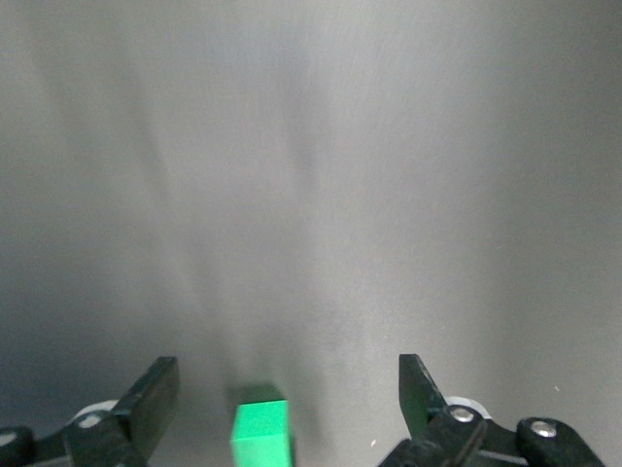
**Question:** At what distance from the camera does the spot at pixel [12, 235] appear? Tell me briefly.
**Answer:** About 24.7 cm.

**Question:** Say which is nearer to the lens: the spot at pixel [344, 99] or the spot at pixel [511, 432]. Tell me briefly.
**Answer:** Closer: the spot at pixel [511, 432]

**Question:** Which is closer: the spot at pixel [168, 163], the spot at pixel [447, 326]? Tell me briefly.
**Answer:** The spot at pixel [168, 163], it seems.

